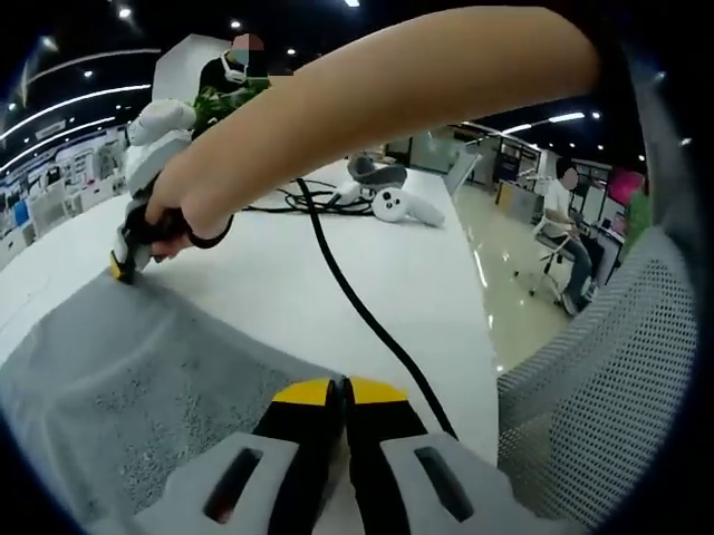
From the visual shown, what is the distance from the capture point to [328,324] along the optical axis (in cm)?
18.5

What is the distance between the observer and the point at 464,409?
0.410ft

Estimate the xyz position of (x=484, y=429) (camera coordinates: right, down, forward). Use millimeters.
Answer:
(87, 103, 110)

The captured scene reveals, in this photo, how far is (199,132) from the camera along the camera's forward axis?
36.9cm

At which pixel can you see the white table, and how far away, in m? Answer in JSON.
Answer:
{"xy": [391, 279], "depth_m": 0.255}

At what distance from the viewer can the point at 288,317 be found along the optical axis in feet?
0.61

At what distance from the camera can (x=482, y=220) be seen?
11.981ft

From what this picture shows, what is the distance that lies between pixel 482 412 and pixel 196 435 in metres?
0.18

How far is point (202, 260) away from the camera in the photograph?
244mm

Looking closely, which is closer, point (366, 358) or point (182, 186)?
point (182, 186)

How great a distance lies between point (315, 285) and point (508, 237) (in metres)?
3.86

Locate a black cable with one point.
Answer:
(357,301)

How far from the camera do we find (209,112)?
357mm

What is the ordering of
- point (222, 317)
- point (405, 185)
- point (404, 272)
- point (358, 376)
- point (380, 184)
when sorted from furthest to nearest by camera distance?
point (405, 185) > point (380, 184) > point (404, 272) > point (222, 317) > point (358, 376)

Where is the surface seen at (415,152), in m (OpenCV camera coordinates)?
(1.725, -3.169, 5.576)

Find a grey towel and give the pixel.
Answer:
(112,379)

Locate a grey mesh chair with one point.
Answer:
[602, 412]

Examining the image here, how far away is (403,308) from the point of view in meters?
0.21

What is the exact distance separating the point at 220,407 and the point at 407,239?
326 millimetres

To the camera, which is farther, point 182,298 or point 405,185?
point 405,185

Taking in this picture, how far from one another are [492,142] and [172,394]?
7355 millimetres
